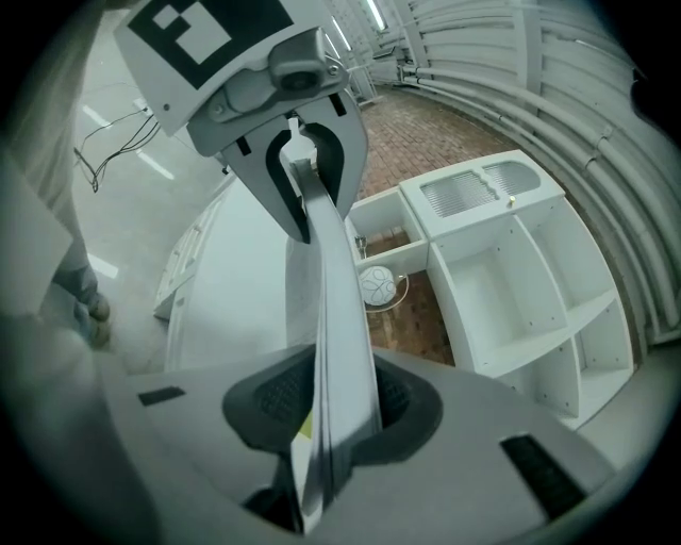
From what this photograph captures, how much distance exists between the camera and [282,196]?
0.11 metres

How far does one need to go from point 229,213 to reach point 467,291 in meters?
0.89

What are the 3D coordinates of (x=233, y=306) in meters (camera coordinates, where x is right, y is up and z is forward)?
(-0.250, -0.094, 0.340)

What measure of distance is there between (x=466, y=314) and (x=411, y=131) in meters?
1.71

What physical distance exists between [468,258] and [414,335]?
0.41m

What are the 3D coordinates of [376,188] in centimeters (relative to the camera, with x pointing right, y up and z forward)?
(28.0, 57.2, 109.2)

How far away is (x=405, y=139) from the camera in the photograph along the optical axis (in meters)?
1.20

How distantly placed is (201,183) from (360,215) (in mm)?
1244

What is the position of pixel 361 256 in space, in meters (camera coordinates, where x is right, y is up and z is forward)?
(0.092, 0.043, 0.627)

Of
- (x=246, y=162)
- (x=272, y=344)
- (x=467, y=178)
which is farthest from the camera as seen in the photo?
(x=467, y=178)

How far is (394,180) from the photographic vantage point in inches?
41.33

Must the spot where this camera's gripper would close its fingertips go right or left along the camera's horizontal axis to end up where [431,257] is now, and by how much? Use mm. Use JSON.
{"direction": "right", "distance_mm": 320}

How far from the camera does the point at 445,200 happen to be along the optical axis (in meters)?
0.48

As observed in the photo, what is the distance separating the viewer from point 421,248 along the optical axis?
0.49 m

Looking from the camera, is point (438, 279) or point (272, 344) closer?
point (272, 344)

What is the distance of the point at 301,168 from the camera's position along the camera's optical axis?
13.8 cm

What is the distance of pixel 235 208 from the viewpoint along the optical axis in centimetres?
42.9

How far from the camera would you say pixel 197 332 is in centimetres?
24.3

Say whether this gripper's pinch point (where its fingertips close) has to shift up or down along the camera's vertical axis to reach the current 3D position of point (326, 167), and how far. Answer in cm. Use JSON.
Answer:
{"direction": "up", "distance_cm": 13.6}

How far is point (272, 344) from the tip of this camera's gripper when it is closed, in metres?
0.39

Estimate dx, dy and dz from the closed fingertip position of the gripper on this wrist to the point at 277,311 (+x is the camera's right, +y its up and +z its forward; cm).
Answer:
(-18.4, -8.7, 37.1)

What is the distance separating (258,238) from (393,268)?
1.617 ft

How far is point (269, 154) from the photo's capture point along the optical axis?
0.09 meters

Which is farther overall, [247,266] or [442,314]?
[442,314]

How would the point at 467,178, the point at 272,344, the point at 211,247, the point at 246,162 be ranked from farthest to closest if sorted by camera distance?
the point at 467,178 → the point at 272,344 → the point at 211,247 → the point at 246,162

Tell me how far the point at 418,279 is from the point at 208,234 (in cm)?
81.6
